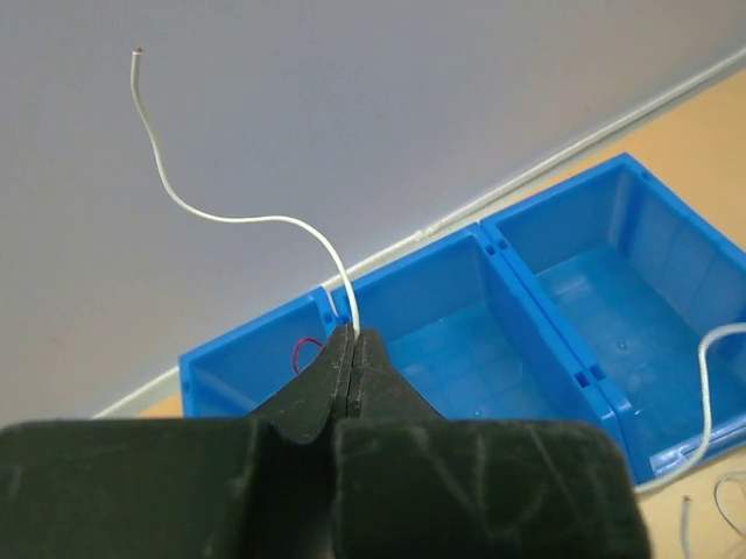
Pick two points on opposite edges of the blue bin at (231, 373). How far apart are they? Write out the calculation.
True span: about 14.7 cm
Edges: (183, 399), (334, 324)
Span in pixels = sqrt((334 - 183)^2 + (399 - 324)^2) = 169 px
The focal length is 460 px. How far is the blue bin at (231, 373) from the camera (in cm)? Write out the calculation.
Distance = focal length * true span / span in pixels = 460 * 14.7 / 169 = 40.0 cm
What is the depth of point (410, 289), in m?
0.443
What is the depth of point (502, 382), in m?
0.442
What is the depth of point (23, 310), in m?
0.433
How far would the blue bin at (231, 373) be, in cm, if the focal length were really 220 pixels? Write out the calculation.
Distance = focal length * true span / span in pixels = 220 * 14.7 / 169 = 19.1 cm
